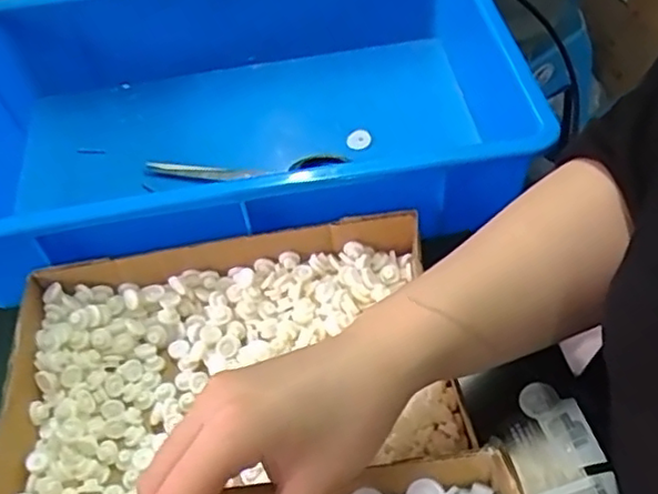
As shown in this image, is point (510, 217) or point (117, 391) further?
point (117, 391)

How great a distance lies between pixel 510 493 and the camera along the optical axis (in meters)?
0.32

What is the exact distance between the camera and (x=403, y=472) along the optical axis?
332 millimetres

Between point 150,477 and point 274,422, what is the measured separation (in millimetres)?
56

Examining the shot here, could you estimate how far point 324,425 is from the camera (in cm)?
28.5

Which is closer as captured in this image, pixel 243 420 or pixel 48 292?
pixel 243 420

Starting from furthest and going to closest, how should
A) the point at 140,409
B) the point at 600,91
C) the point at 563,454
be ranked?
the point at 600,91
the point at 140,409
the point at 563,454

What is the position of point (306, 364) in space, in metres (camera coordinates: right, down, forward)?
(-0.010, 0.055, 0.310)

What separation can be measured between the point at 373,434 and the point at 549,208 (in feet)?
0.52

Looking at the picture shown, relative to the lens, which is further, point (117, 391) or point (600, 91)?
point (600, 91)

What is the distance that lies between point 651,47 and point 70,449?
4.437 ft

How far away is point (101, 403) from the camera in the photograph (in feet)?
1.36

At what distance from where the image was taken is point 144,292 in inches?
17.49

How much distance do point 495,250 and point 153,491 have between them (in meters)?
0.20

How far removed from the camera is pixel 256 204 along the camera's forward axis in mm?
421

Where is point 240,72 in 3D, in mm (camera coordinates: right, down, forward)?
(-80, -158, 621)

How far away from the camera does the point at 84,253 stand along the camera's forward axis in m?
0.43

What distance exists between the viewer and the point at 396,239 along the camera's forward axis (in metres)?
0.45

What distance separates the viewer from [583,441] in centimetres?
37.9

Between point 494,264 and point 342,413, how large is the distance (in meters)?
0.11

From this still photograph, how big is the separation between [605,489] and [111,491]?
0.28 metres

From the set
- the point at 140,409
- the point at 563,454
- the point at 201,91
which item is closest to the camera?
the point at 563,454

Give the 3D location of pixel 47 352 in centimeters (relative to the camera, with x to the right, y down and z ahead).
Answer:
(-17.1, 6.4, 41.3)
